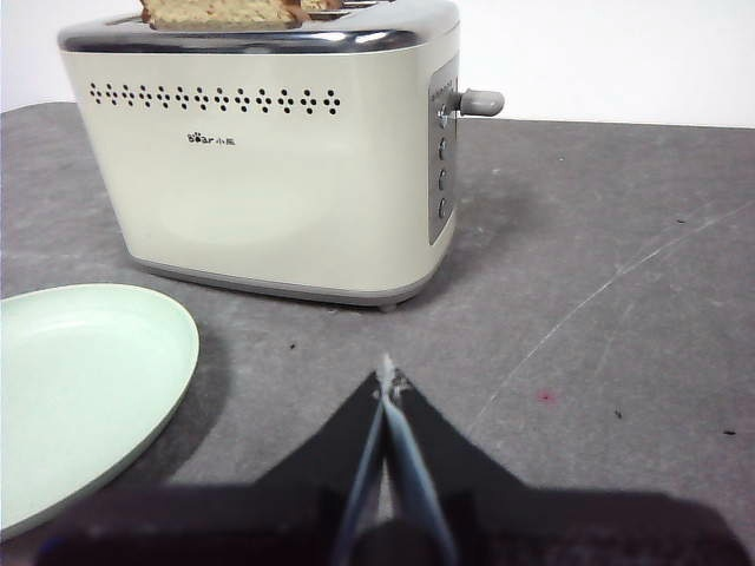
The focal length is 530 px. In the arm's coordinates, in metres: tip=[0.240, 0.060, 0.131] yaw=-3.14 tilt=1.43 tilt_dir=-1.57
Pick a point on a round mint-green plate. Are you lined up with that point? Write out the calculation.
Round mint-green plate: at (98, 362)
Spot straight below the gripper: below the image
Error right in the image ~ -0.178 m
Error up in the image ~ 0.159 m
Image right, in the arm's axes = (cos(yaw), sin(yaw)) = (cos(-3.14), sin(-3.14)) = (-1.000, -0.002)
Image up, in the arm's axes = (-sin(yaw), cos(yaw)) = (0.002, -1.000)
Move = error right * image right + error up * image up = -0.178 * (-1.000, -0.002) + 0.159 * (0.002, -1.000) = (0.178, -0.159) m
New position = tip + move = (0.240, 0.060) + (0.178, -0.159) = (0.418, -0.099) m
Distance to move = sqrt(0.178**2 + (-0.159)**2) = 0.239 m
Lined up (within 0.02 m)? 0.239 >= 0.02, so no
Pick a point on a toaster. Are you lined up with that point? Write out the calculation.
Toaster: at (276, 158)
Spot straight below the gripper: below the image
Error right in the image ~ -0.065 m
Error up in the image ~ 0.204 m
Image right, in the arm's axes = (cos(yaw), sin(yaw)) = (cos(-3.14), sin(-3.14)) = (-1.000, -0.002)
Image up, in the arm's axes = (-sin(yaw), cos(yaw)) = (0.002, -1.000)
Move = error right * image right + error up * image up = -0.065 * (-1.000, -0.002) + 0.204 * (0.002, -1.000) = (0.065, -0.204) m
New position = tip + move = (0.240, 0.060) + (0.065, -0.204) = (0.305, -0.144) m
Distance to move = sqrt(0.065**2 + (-0.204)**2) = 0.214 m
Lined up (within 0.02 m)? 0.214 >= 0.02, so no
